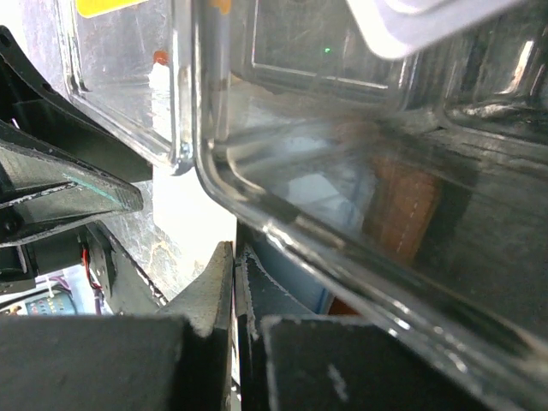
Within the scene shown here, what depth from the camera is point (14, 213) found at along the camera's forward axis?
0.637 feet

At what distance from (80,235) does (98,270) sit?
0.153 feet

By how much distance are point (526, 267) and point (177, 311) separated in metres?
0.083

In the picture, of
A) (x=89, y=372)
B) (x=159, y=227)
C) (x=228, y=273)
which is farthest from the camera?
(x=159, y=227)

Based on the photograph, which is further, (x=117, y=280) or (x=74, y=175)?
(x=117, y=280)

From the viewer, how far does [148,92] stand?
219 millimetres

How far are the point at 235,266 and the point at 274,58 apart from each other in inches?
3.16

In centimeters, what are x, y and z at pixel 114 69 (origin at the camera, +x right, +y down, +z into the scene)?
(-11.4, -9.7, 25.4)

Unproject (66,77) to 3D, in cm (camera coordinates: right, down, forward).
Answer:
(-21.2, -13.1, 35.8)

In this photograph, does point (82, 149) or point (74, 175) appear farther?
point (82, 149)

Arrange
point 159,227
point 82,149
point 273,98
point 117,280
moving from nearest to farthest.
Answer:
point 273,98 → point 82,149 → point 159,227 → point 117,280

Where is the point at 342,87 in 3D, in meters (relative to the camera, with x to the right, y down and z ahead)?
(0.023, -0.039, 0.125)

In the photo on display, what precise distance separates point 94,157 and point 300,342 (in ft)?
0.729

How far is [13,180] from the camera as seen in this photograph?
0.184m

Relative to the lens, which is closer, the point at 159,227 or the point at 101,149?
the point at 101,149

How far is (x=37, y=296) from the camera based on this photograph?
0.716 metres

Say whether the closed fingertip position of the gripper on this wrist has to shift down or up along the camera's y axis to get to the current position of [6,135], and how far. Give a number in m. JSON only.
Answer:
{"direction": "up", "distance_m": 0.051}

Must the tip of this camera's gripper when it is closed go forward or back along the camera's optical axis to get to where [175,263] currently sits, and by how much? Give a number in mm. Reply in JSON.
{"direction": "forward", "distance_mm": 98}

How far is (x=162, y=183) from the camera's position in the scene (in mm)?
233

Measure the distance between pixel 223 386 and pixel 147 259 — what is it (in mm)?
254

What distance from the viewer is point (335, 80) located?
0.127m

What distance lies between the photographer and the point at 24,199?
0.607ft

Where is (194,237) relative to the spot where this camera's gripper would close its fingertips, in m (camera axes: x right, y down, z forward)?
(-0.031, 0.002, 0.066)

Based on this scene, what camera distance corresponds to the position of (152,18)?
0.635ft

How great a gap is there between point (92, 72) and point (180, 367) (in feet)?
1.073

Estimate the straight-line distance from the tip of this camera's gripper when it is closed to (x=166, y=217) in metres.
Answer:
0.107

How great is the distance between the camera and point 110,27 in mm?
243
